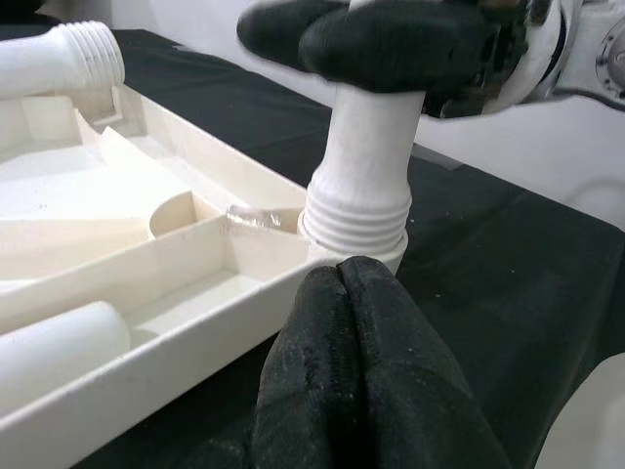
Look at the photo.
1. How far off is the spot at (282, 284) from whoever took this picture (cm)?
18 cm
2. How far off is the spot at (182, 128) from whoever took this picture (cm)?
33 cm
3. How far off is the spot at (259, 255) from whoever took this picture (cm)?
22 cm
4. How far off is the spot at (386, 223) from whoever took this picture (cm)?
19 cm
5. How far off is the spot at (230, 111) from whoever took this picture (cm)?
48 cm
6. How far off is the spot at (384, 110) from whoever took this picture (cm)?
16 cm
7. please estimate depth for the spot at (347, 232)
I need it in cm.
20 cm
